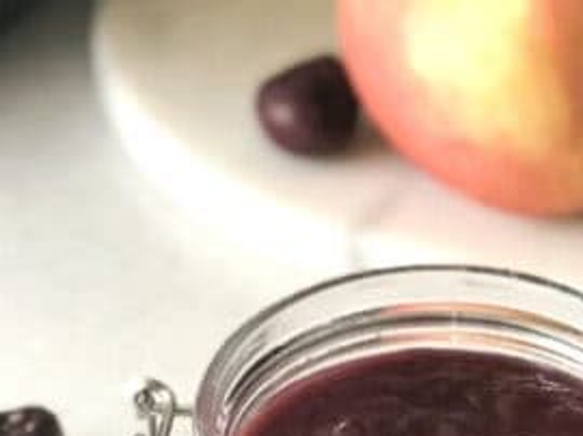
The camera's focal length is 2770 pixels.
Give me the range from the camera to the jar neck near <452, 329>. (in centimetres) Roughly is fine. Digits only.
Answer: 56
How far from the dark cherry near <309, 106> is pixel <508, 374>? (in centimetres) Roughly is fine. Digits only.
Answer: 24
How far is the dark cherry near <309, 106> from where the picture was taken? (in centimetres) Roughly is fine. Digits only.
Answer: 76
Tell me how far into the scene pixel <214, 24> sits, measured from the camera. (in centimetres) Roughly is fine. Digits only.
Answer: 85
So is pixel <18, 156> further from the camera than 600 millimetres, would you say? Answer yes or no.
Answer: Yes
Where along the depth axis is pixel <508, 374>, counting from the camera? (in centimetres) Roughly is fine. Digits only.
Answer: 55
